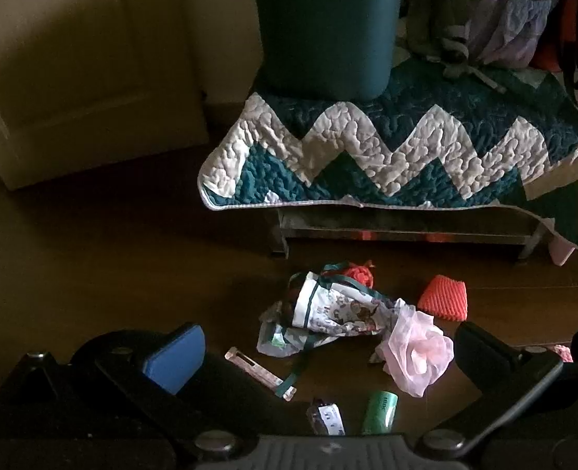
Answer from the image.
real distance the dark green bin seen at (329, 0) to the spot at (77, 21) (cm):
68.8
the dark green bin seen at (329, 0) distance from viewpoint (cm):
43.6
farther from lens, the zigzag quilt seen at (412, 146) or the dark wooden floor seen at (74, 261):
dark wooden floor
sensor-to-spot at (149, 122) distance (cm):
101.0
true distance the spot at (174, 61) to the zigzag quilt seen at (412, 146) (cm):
65.7
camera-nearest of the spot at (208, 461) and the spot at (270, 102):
spot at (208, 461)
